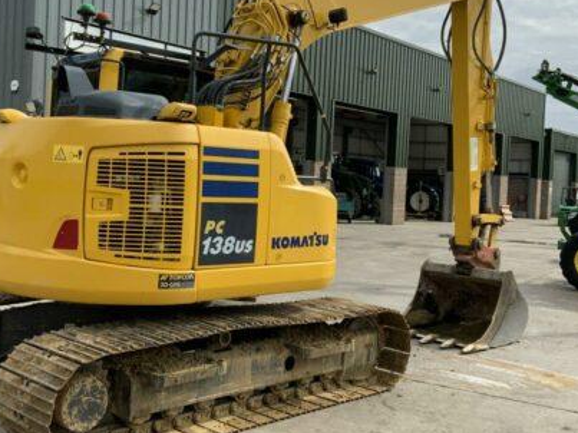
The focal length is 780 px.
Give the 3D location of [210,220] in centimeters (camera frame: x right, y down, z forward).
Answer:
(-48, 2, 473)

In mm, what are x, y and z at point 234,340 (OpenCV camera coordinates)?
(-377, 855, 5405)

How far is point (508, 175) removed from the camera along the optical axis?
138 feet

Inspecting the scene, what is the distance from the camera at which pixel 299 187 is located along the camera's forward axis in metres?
5.37

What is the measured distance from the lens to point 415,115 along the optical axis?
3047 centimetres

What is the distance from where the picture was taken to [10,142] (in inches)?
189

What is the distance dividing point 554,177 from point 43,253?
150 feet

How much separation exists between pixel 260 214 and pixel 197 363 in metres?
1.02

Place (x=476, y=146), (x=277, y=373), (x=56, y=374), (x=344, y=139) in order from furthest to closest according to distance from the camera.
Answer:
(x=344, y=139), (x=476, y=146), (x=277, y=373), (x=56, y=374)

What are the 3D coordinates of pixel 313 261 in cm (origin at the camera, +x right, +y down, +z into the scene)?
(17, 32, 549)

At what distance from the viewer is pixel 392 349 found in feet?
20.9

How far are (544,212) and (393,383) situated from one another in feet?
128

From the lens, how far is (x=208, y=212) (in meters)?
4.71

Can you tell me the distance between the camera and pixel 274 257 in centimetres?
518

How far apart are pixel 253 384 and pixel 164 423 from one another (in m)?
0.71

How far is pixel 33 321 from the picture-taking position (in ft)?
18.6

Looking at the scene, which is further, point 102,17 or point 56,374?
point 102,17

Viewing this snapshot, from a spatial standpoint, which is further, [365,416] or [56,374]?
[365,416]

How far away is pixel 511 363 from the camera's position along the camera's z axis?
720 cm

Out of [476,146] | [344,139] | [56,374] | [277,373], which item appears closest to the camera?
[56,374]

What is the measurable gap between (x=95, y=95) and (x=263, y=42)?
1.16 metres

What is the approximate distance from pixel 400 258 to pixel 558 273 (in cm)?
319

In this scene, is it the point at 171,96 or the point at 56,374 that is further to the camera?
the point at 171,96
